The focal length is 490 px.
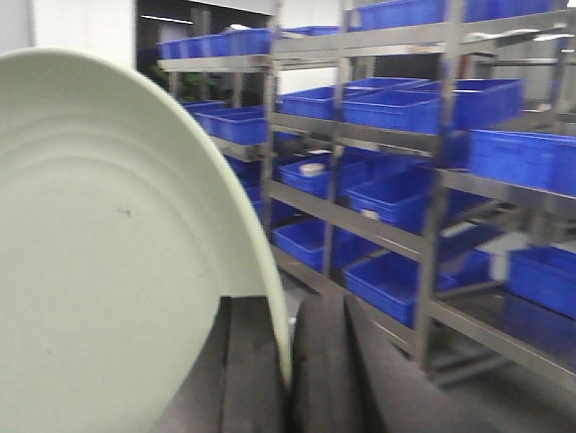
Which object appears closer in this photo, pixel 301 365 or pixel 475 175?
pixel 301 365

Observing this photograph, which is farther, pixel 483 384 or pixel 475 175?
pixel 483 384

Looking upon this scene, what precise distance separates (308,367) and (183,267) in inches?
2.94

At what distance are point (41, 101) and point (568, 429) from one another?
2.10 meters

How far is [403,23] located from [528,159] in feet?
2.68

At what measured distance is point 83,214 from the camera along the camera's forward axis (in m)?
0.17

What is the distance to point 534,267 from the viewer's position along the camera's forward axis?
6.184ft

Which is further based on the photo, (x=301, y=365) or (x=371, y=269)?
(x=371, y=269)

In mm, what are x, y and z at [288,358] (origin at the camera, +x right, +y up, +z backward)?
(0, -28, -97)

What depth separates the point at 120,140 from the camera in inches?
6.51

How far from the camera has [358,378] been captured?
0.09 metres

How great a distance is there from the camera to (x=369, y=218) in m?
2.28

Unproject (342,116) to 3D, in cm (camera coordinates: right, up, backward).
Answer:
(26.4, 48.4, -234.7)

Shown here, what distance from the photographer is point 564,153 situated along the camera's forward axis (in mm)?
1467

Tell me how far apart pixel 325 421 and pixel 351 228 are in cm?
233.7

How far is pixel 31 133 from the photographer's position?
18.1 cm

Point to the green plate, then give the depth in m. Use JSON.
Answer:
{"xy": [101, 273], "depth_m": 0.173}

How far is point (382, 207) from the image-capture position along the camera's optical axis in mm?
2233
